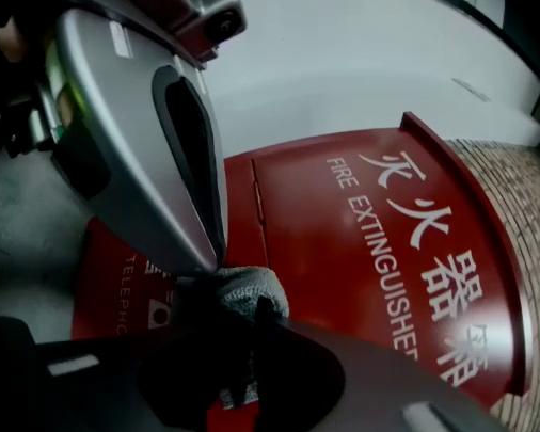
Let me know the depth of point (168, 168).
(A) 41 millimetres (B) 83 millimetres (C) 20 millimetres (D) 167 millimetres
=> A
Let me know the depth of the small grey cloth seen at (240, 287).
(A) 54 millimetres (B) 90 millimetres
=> B
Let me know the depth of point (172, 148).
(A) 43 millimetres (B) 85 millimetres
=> A
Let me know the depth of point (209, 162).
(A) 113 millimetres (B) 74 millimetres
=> B
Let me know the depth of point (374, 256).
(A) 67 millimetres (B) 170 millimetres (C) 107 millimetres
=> C
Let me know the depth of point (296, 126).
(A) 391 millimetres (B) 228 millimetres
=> A
